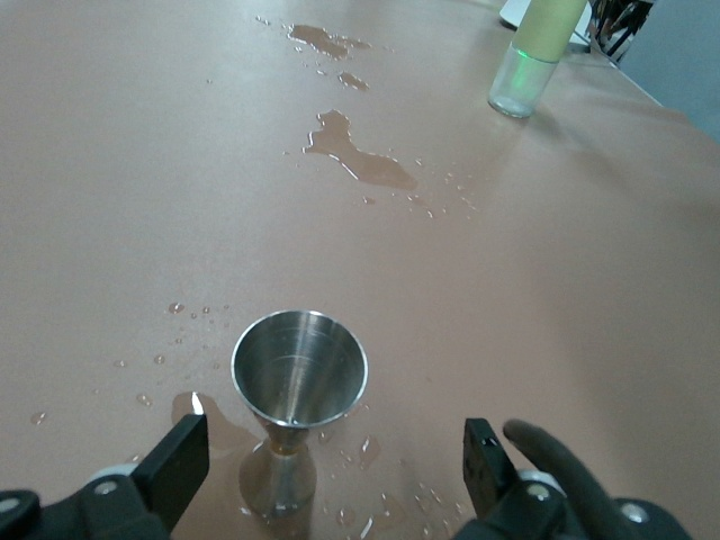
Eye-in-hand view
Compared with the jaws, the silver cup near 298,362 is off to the left.
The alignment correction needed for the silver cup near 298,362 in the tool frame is 1.7 cm left and 2.3 cm up.
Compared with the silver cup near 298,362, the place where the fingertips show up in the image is lower.
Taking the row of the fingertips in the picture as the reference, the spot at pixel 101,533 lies below it.
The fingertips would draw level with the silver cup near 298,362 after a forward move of 2.2 cm.
